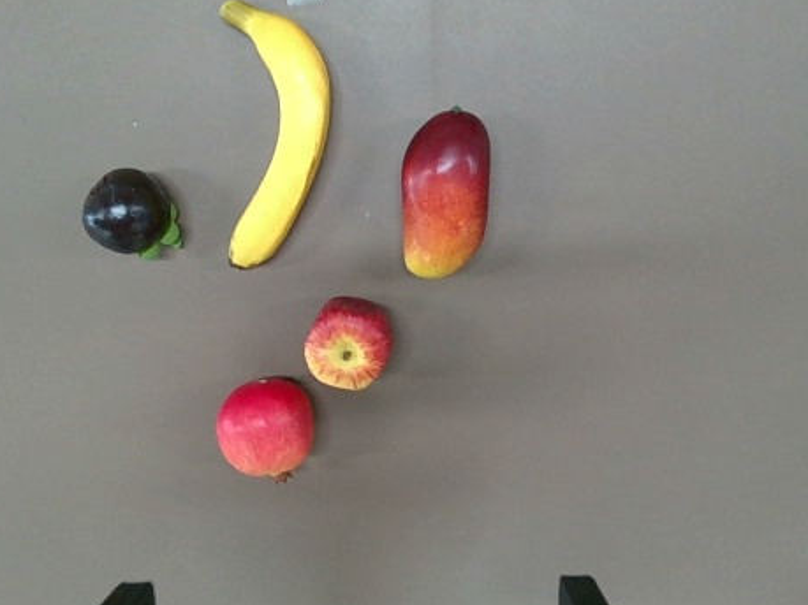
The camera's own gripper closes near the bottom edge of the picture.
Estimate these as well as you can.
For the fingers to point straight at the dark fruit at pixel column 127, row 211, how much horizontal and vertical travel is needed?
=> left by 19.1 cm; up by 12.3 cm
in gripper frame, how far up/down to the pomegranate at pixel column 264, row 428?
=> down by 4.1 cm
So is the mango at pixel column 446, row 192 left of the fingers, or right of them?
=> right
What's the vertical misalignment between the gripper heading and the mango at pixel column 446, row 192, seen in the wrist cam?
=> up by 13.4 cm
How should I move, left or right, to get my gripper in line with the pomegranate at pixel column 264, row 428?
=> left
